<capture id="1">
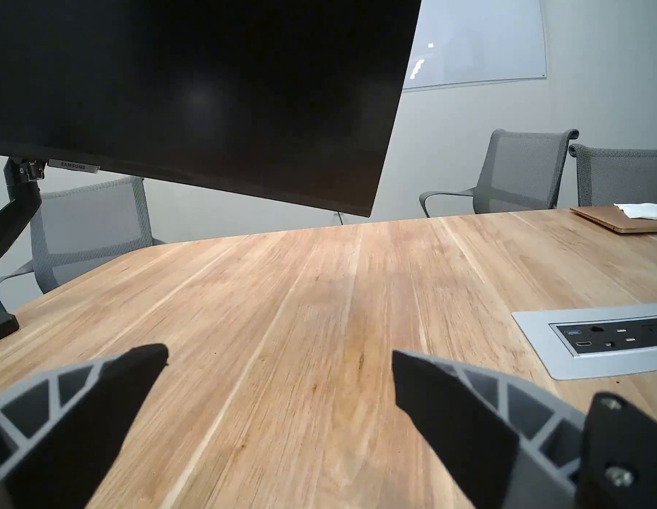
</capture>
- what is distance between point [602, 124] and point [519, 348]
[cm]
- 262.9 cm
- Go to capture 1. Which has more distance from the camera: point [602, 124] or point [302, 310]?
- point [602, 124]
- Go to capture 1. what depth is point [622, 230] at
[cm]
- 60.4 cm
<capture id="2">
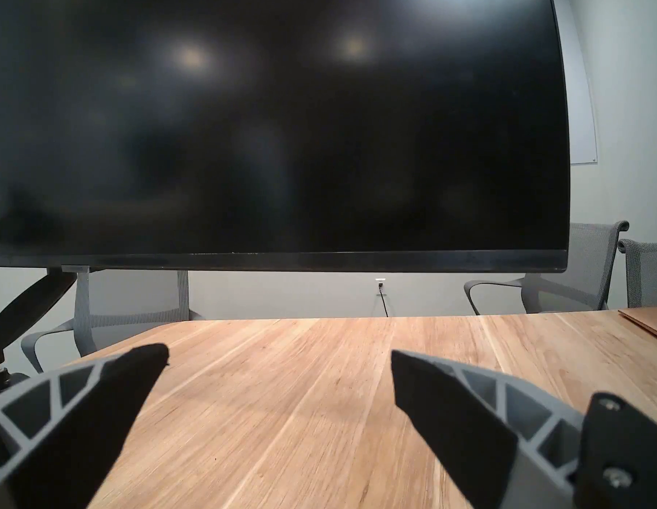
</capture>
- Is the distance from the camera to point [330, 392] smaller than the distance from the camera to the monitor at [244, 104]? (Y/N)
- N
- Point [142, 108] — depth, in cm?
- 28.2 cm
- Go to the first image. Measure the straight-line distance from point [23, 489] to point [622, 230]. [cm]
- 81.0 cm
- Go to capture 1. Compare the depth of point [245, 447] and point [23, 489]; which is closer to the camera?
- point [23, 489]
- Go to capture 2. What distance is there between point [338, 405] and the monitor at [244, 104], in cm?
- 36.5 cm
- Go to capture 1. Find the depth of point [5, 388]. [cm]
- 30.5 cm
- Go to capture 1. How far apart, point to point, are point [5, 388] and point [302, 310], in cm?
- 36.0 cm
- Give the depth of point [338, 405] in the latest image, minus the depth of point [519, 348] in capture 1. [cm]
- 11.4 cm
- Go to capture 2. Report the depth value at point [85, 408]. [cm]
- 6.5 cm
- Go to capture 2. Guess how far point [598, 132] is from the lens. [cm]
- 211.2 cm
